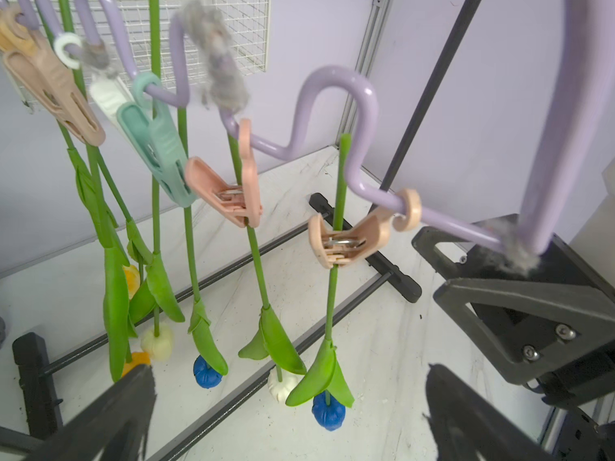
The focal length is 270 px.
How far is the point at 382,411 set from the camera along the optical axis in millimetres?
430

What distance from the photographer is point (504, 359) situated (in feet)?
0.541

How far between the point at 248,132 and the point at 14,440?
1.233 ft

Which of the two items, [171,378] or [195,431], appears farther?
[171,378]

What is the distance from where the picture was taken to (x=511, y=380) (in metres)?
0.168

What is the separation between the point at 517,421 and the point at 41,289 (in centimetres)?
80.4

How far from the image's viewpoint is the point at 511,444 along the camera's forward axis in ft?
0.219

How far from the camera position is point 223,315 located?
0.471 metres

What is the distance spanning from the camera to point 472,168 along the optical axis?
657mm

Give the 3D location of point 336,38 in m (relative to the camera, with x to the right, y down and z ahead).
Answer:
(0.067, -0.425, 0.643)

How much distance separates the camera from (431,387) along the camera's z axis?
99 millimetres

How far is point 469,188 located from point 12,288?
931mm

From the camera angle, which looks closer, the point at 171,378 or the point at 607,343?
the point at 607,343

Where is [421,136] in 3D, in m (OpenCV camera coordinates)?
(0.291, -0.226, 0.718)

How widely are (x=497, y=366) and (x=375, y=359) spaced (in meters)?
0.336

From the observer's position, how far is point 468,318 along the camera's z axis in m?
0.160

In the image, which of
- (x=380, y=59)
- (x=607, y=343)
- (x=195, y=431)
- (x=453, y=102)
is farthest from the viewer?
(x=380, y=59)

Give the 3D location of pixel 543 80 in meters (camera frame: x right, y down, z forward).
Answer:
(0.421, -0.253, 0.511)

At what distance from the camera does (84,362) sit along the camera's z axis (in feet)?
1.270

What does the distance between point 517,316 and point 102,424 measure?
0.661 feet

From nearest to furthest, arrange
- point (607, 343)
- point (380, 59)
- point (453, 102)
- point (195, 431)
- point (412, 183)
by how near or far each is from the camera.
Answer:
point (607, 343) < point (195, 431) < point (453, 102) < point (380, 59) < point (412, 183)

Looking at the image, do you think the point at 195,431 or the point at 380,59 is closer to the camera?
the point at 195,431

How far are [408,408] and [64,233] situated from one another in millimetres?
663
